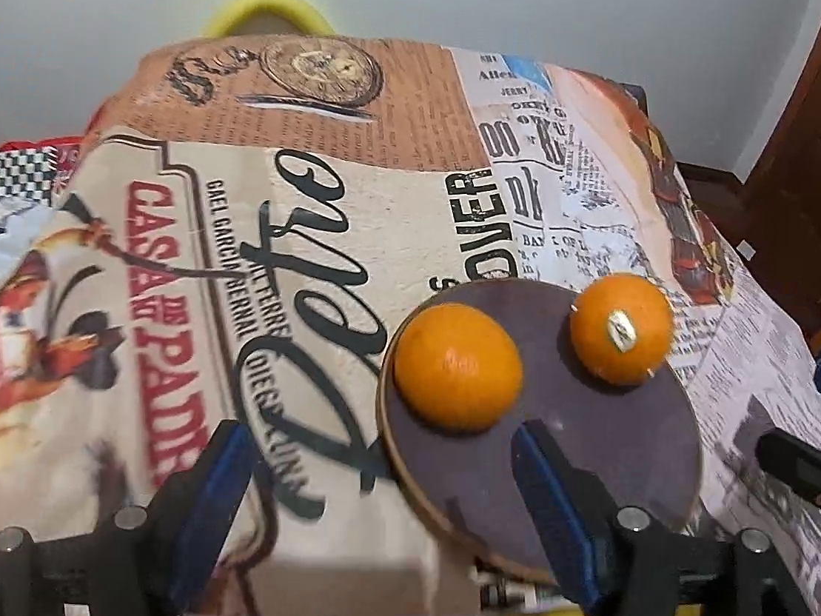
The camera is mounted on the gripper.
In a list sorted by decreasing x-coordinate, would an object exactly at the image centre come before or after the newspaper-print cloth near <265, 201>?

before

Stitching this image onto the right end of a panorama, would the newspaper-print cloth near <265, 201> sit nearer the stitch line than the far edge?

yes

